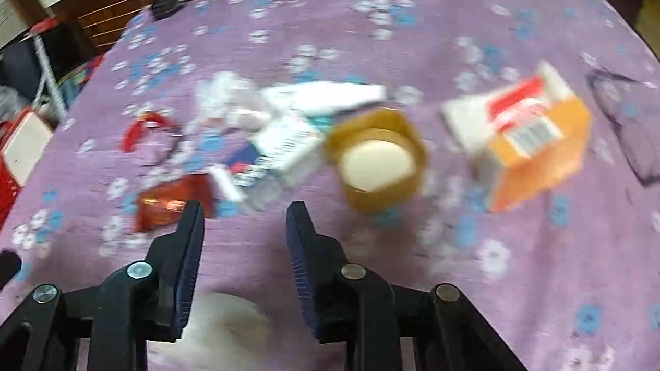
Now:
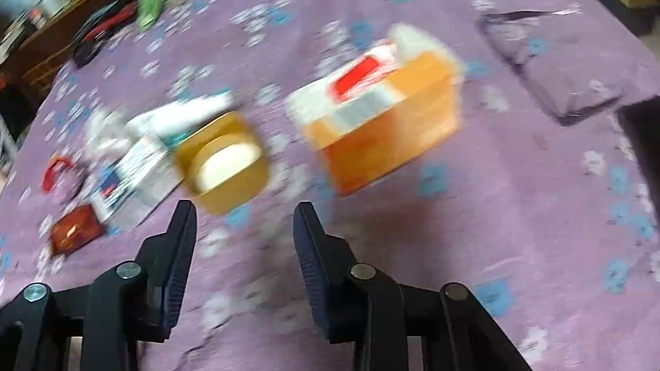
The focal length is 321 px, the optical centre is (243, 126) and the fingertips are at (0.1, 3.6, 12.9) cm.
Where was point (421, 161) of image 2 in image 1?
[552, 192]
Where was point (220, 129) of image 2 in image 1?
[372, 122]
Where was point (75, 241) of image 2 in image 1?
[175, 216]
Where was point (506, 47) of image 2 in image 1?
[609, 105]
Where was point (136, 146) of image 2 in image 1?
[282, 122]
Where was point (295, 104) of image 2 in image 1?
[448, 113]
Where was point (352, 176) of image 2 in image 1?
[509, 196]
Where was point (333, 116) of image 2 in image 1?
[514, 137]
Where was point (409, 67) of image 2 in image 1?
[562, 107]
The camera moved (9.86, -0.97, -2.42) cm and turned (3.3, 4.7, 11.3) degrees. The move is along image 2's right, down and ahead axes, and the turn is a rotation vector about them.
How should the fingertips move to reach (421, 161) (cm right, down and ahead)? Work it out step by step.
In image 1: (552, 192)
Lens distortion: too large to triangulate
Estimated depth: about 18.6 cm
Right of the camera: about 11.7 cm
Down from the camera: about 2.3 cm
From the fingertips = (right, down, depth) - fingertips = (11.7, 2.3, 18.6) - (0.1, 3.6, 12.9) = (11.6, -1.3, 5.7) cm
Would closing now pinch that exact spot? no
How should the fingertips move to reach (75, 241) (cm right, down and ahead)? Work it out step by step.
In image 1: (175, 216)
Lens distortion: too large to triangulate
Estimated depth: about 25.4 cm
Right of the camera: about -15.6 cm
Down from the camera: about 10.6 cm
From the fingertips = (right, down, depth) - fingertips = (-15.6, 10.6, 25.4) - (0.1, 3.6, 12.9) = (-15.7, 7.0, 12.5) cm
Would closing now pinch that exact spot? no
